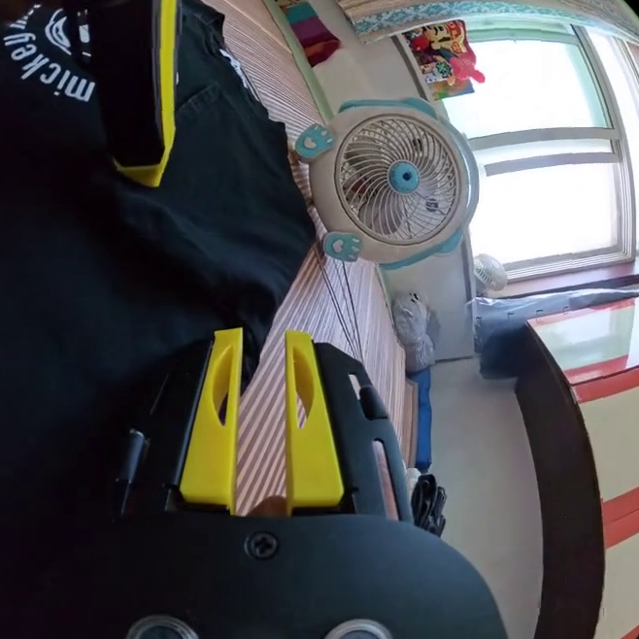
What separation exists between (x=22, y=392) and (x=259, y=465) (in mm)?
270

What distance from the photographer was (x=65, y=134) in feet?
0.391

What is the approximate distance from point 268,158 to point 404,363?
6.083 feet

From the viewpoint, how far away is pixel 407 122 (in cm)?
58.1

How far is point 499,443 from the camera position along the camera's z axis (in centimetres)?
179.4

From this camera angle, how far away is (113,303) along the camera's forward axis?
162 millimetres

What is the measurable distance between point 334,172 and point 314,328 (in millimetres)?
389

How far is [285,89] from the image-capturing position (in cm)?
70.3

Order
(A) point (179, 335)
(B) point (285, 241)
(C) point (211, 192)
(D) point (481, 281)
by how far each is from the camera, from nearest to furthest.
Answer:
1. (A) point (179, 335)
2. (C) point (211, 192)
3. (B) point (285, 241)
4. (D) point (481, 281)

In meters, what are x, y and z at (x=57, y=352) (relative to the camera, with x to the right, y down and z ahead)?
(-0.162, 0.019, 0.118)

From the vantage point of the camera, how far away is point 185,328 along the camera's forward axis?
0.224 metres

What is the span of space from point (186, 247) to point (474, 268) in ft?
8.467

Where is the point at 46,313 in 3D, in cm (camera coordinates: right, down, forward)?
(-16.7, -0.7, 11.3)

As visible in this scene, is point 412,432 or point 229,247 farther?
point 412,432

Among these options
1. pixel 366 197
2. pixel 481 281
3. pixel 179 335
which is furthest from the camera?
pixel 481 281

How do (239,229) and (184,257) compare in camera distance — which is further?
(239,229)

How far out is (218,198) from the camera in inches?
11.30

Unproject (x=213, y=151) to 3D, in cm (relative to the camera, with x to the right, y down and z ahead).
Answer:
(-12.2, -21.2, 28.6)

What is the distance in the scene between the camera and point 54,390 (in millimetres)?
111

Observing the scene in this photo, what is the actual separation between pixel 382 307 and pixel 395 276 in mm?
830

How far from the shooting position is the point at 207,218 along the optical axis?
264 millimetres

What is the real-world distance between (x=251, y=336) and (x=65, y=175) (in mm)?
233
